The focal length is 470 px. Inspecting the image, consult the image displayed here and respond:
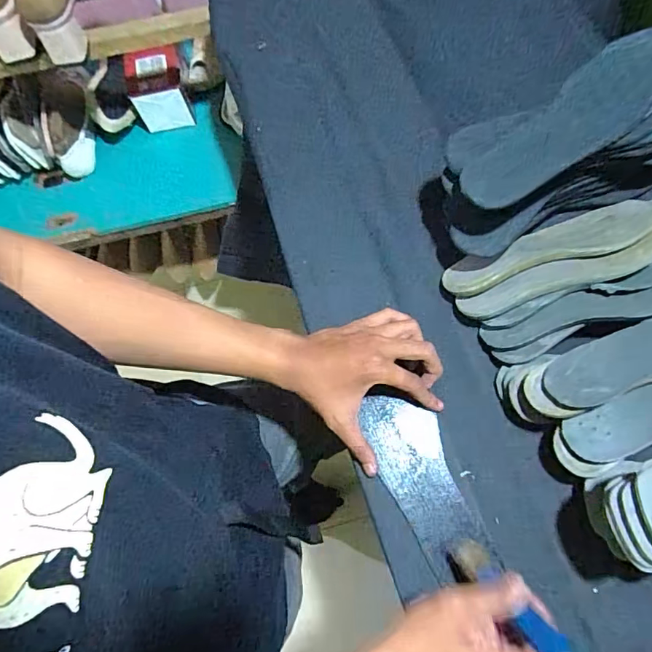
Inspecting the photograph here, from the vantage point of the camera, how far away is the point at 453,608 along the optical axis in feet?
1.051

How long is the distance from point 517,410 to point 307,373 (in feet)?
0.662

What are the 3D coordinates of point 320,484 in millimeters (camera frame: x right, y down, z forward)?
(-12, 410, 1201)

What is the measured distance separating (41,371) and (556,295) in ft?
1.426

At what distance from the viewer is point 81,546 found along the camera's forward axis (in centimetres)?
25.2

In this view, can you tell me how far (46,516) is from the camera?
23.4 cm

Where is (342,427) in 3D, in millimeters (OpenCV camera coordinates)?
(16, 96, 435)

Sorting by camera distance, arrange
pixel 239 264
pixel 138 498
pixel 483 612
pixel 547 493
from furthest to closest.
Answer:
1. pixel 239 264
2. pixel 547 493
3. pixel 483 612
4. pixel 138 498

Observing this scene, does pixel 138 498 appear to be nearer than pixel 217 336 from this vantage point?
Yes

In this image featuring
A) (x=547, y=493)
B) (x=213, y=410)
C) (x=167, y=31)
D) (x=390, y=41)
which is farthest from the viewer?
(x=167, y=31)

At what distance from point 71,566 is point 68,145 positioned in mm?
855

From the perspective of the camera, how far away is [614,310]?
438 millimetres

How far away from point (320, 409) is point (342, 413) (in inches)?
0.84

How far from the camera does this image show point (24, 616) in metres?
0.213

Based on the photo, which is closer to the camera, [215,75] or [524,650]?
[524,650]

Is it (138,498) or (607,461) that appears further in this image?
(607,461)

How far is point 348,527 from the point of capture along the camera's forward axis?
125.7cm

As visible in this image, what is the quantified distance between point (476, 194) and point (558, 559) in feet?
1.115

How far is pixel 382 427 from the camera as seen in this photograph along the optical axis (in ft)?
1.519

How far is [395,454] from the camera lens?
0.452 m

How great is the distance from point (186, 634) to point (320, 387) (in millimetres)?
218

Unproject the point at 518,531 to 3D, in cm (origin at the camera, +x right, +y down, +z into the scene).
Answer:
(18.5, 19.8, 43.8)

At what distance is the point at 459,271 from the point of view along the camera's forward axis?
49.5 centimetres
